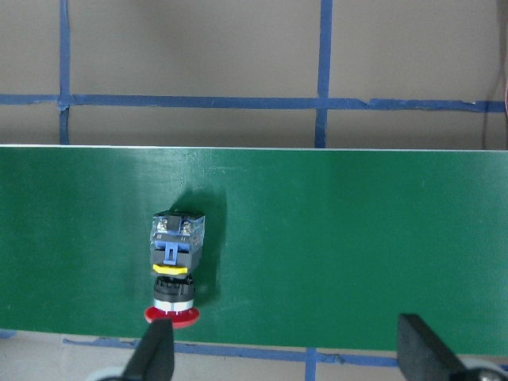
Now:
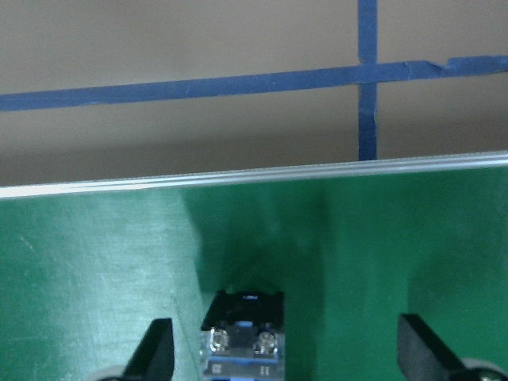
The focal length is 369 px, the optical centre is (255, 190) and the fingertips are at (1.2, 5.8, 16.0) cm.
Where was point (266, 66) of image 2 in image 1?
[262, 93]
